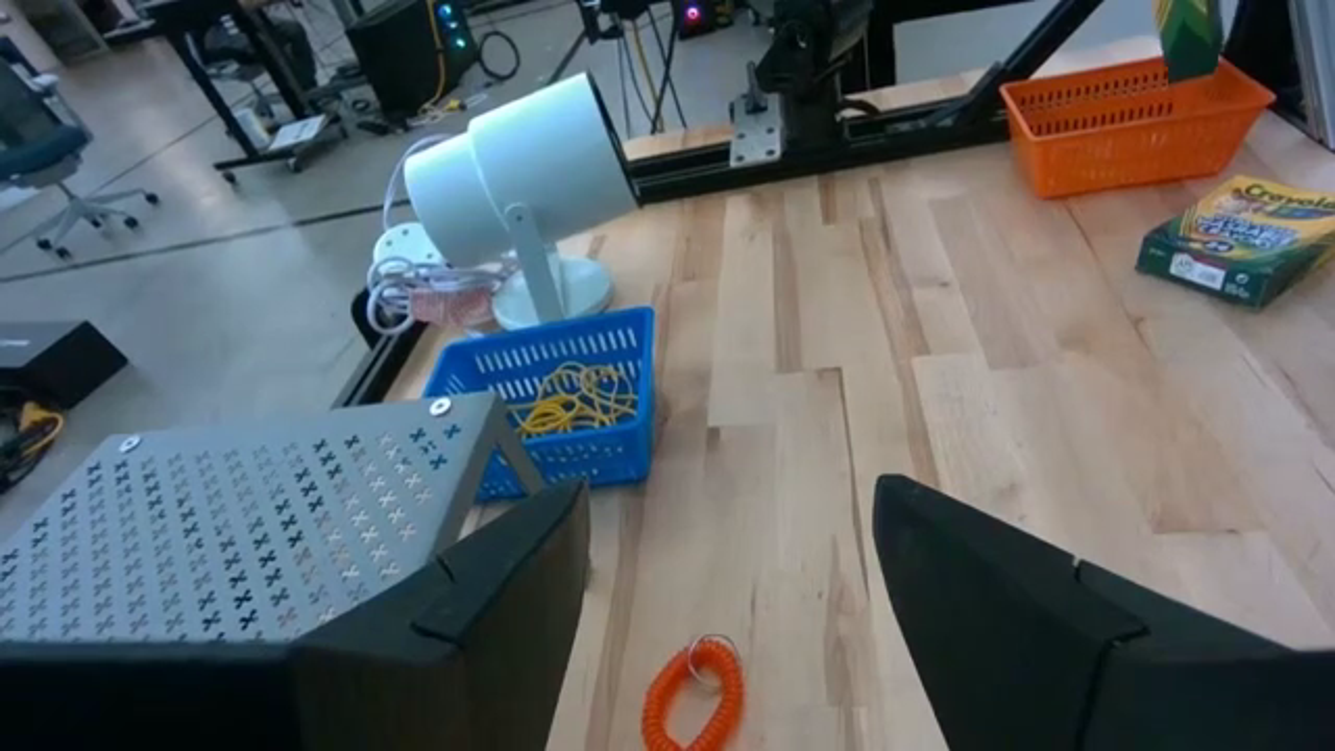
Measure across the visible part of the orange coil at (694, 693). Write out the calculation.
Actual size ≈ 4.4 cm
Endpoints: (647, 693), (743, 693)
Apparent size = 743 − 647 = 96 px
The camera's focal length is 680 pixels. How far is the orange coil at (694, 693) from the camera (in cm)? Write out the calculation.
Depth = focal length × actual size ÷ apparent size = 680 × 4.4 ÷ 96 = 31.2 cm
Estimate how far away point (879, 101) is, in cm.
73.2
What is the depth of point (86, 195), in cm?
433.4
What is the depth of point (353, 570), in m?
0.230
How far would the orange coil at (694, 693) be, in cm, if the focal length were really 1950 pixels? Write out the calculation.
Depth = focal length × actual size ÷ apparent size = 1950 × 4.4 ÷ 96 = 89.4 cm
